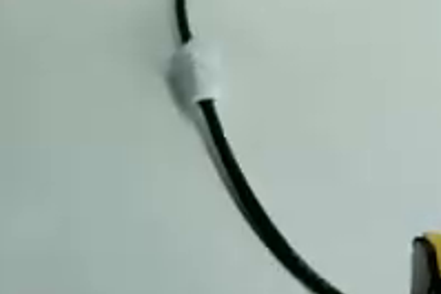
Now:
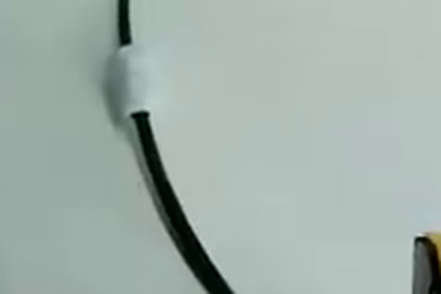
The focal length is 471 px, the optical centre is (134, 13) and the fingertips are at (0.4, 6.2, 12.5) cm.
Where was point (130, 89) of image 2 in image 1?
[195, 78]
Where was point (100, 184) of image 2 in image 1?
[173, 165]
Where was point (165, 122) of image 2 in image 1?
[226, 110]
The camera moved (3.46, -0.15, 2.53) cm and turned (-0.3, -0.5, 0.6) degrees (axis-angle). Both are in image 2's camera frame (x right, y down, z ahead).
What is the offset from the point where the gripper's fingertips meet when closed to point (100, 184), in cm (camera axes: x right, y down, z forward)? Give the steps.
In image 1: (173, 165)
Lens distortion: small
Corrected for the turn = (173, 165) rotated by (0.3, 0.5, -0.6) degrees = (179, 162)
Parallax in x = 179 - 100 = 79 px
Pixels from centre = 179 - 134 = 45 px
Depth = (focal length * move right - pixels from centre * move ahead) / parallax = (471 * 3.46 - 45 * 2.53) / 79 = (1629.66 - 113.85) / 79 = 1515.81 / 79 = 19.2 cm
Right of the camera ~ -1.4 cm
Down from the camera ~ 7.3 cm
From the fingertips = (right, down, depth) - fingertips = (-1.4, 7.3, 19.2) - (0.4, 6.2, 12.5) = (-1.8, 1.1, 6.7) cm
Between the fingers? no
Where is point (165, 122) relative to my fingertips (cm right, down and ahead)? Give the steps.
In image 1: (226, 110)
Lens distortion: small
Corrected for the turn = (226, 110) rotated by (0.3, 0.5, -0.6) degrees = (231, 107)
Parallax in x = 231 - 165 = 66 px
Pixels from centre = 231 - 134 = 97 px
Depth = (focal length * move right - pixels from centre * move ahead) / parallax = (471 * 3.46 - 97 * 2.53) / 66 = (1629.66 - 245.41) / 66 = 1384.25 / 66 = 21.0 cm
Right of the camera = (x - centre x) * depth / focal length = (165 - 134) * 21.0 / 471 = 1.4 cm
Down from the camera = (y - centre y) * depth / focal length = (122 - 13) * 21.0 / 471 = 4.9 cm
From the fingertips = (right, down, depth) - fingertips = (1.4, 4.9, 21.0) - (0.4, 6.2, 12.5) = (1.0, -1.3, 8.5) cm
Between the fingers? no
